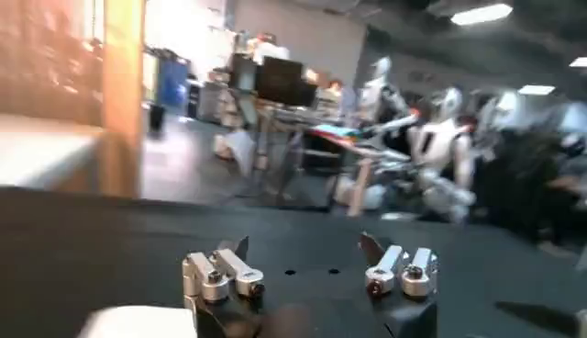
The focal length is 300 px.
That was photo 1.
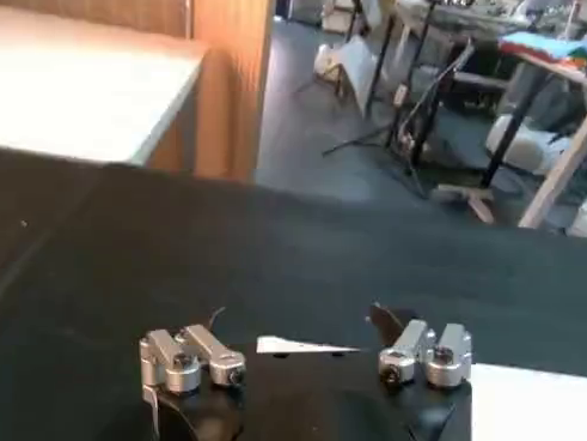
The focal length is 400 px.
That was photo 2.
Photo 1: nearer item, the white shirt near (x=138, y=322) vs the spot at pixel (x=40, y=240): the white shirt near (x=138, y=322)
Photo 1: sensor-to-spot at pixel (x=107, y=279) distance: 0.37 m
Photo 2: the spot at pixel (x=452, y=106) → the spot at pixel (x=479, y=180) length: 1.70 m
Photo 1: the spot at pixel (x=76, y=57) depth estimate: 1.12 m
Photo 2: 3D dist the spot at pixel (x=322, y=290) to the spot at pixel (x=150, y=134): 0.31 m
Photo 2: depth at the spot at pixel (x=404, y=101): 2.18 m
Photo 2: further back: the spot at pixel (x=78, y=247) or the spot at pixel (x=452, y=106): the spot at pixel (x=452, y=106)
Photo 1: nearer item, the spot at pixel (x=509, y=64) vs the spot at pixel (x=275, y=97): the spot at pixel (x=275, y=97)
